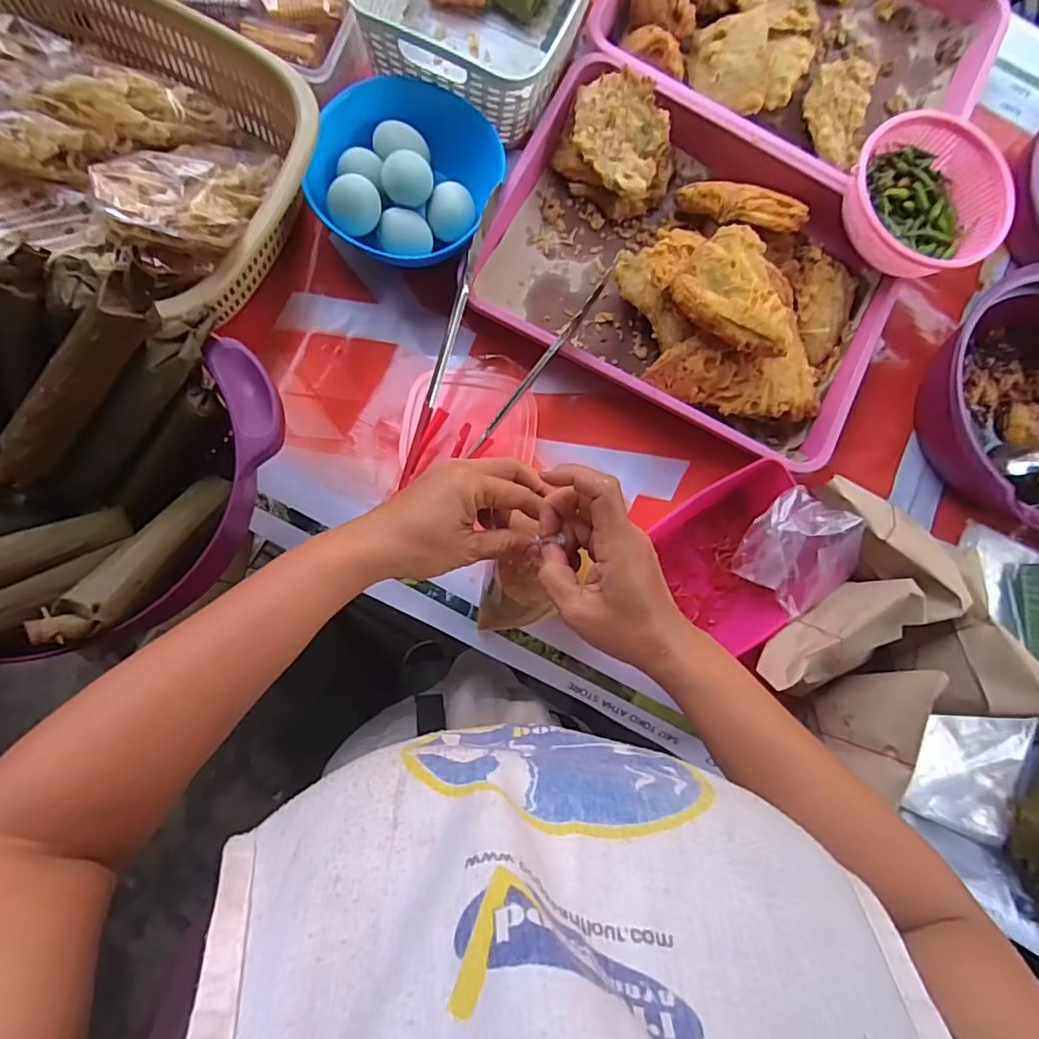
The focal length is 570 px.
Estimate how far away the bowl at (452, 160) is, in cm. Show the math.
Edges: (319, 116), (485, 206)
True size ≈ 16.4 cm
Size in the image = √((485 − 319)² + (206 − 116)²) = 189 px
Distance from the camera = focal length × true size ÷ size in the image = 570 × 16.4 ÷ 189 = 49.5 cm
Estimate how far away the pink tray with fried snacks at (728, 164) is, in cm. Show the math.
Edges: (511, 172), (872, 359)
True size ≈ 35.7 cm
Size in the image = √((872 − 511)² + (359 − 172)²) = 407 px
Distance from the camera = focal length × true size ÷ size in the image = 570 × 35.7 ÷ 407 = 50.0 cm
